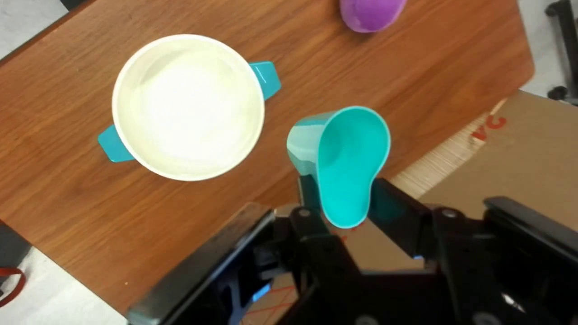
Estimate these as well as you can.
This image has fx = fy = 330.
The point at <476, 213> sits 38 cm from the camera.
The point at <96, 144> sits 33 cm from the camera.
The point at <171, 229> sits 38 cm from the camera.
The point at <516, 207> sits 12 cm from the camera.
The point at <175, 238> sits 38 cm from the camera.
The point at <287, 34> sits 34 cm from the camera.
